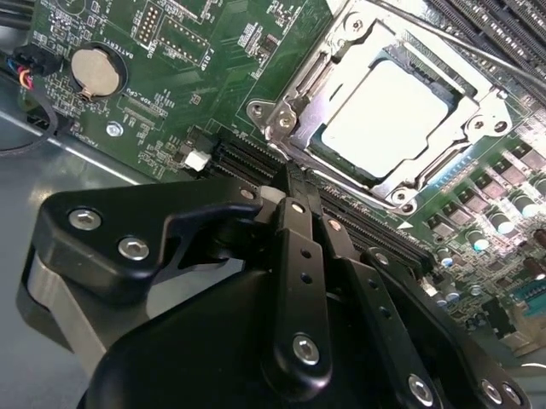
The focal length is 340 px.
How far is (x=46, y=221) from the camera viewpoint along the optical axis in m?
0.066

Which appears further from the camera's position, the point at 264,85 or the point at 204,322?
the point at 264,85

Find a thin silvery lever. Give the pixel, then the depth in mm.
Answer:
(444, 34), 129 mm

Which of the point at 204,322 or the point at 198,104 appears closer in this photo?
the point at 204,322

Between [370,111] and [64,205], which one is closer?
[64,205]

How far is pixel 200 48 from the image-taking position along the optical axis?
13.9cm

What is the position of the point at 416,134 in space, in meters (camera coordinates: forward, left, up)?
(0.148, -0.064, 0.030)

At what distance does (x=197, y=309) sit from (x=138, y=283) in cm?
1.3

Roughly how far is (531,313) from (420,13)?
19.2cm

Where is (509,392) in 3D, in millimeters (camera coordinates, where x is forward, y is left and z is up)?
(79, -57, -45)

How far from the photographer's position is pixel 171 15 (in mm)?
132

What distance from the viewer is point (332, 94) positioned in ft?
0.458

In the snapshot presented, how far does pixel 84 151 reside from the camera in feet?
0.545

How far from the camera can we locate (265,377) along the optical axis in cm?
6.1

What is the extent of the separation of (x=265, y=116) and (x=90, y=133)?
0.286 feet

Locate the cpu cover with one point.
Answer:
(319, 82)

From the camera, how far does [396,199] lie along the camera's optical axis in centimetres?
16.9

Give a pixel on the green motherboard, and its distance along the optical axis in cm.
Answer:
[170, 95], 15.1 cm

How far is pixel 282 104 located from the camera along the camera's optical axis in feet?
0.476

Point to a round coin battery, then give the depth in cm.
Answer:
(94, 71), 14.1 cm

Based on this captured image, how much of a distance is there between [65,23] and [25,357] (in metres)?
0.244
